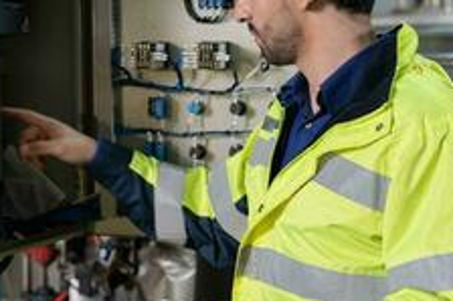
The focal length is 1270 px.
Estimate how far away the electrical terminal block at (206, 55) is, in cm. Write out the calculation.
Endpoints: (180, 54), (232, 54)
Physical span ≈ 9.6 cm
Span in pixels = 232 - 180 = 52 px
Distance from the camera = focal length · physical span / span in pixels = 1270 · 9.6 / 52 = 234.5 cm
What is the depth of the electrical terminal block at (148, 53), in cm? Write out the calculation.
Endpoints: (132, 55), (169, 55)
Physical span ≈ 7.2 cm
Span in pixels = 169 - 132 = 37 px
Distance from the camera = focal length · physical span / span in pixels = 1270 · 7.2 / 37 = 247.1 cm
